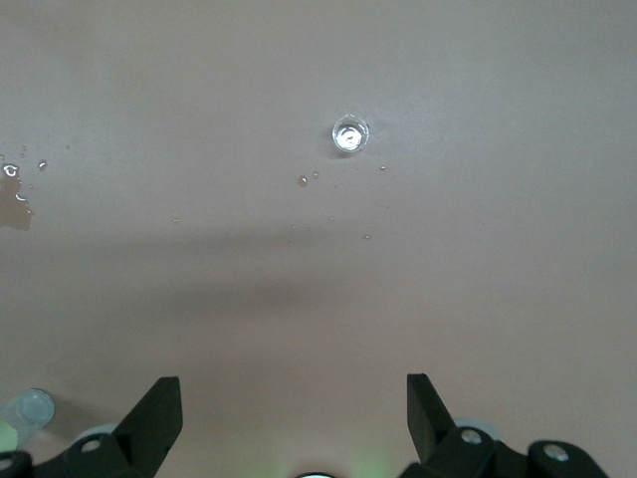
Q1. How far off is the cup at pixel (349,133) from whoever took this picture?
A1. 59.8 cm

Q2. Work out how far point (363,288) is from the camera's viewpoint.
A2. 64.0 cm

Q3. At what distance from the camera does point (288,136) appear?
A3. 60.2 cm

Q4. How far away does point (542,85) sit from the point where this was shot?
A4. 57.5 cm

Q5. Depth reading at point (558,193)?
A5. 60.1 cm

